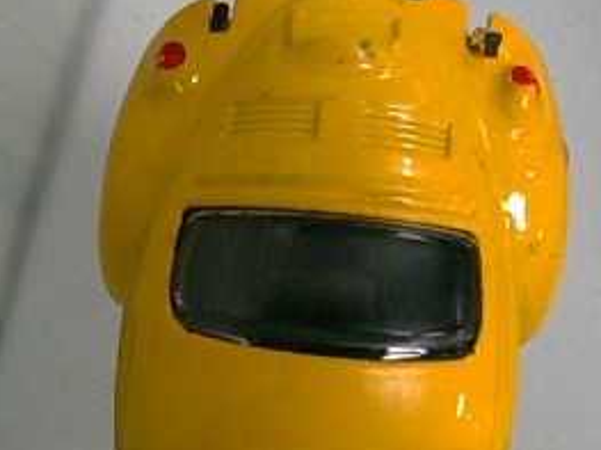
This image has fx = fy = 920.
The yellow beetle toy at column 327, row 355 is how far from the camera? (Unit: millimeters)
About 78 mm.
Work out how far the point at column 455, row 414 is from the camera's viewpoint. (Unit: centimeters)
The point at column 455, row 414 sits about 7.9 cm away.
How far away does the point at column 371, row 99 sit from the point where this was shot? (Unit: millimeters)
The depth is 84 mm.
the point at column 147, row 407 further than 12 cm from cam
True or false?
false
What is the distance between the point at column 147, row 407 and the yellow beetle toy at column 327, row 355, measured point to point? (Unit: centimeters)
Around 1.7 cm, point to point.
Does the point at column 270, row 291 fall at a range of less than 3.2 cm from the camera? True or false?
false
